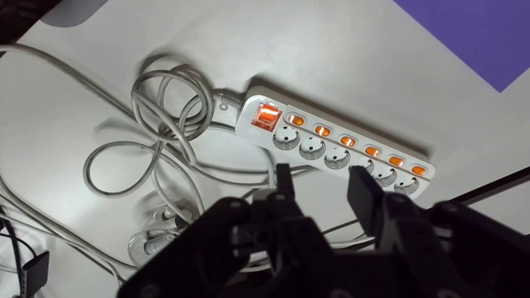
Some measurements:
Q: The white power strip at (280,124) less wide than 180 mm? (Y/N)
A: Y.
